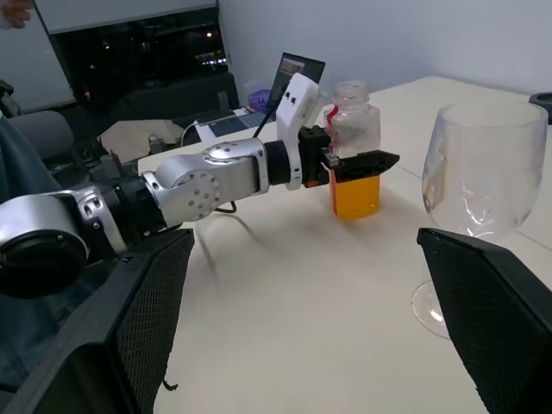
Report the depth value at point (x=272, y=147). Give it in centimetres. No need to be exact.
37
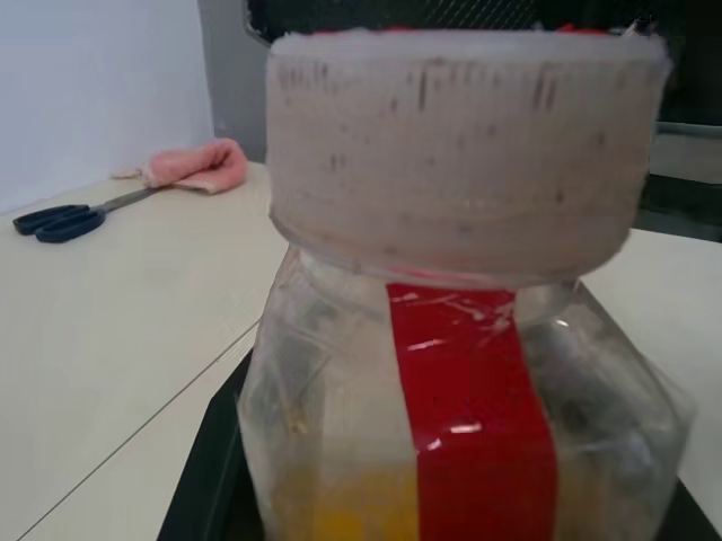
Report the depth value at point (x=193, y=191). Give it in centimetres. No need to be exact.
66
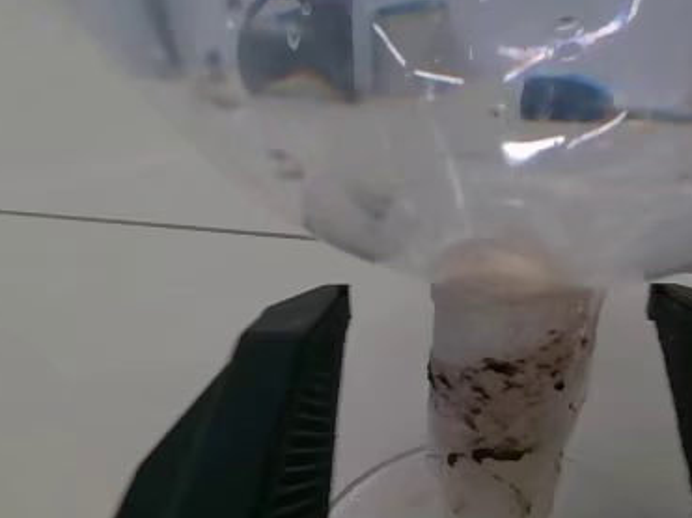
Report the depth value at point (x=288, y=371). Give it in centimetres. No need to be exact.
9
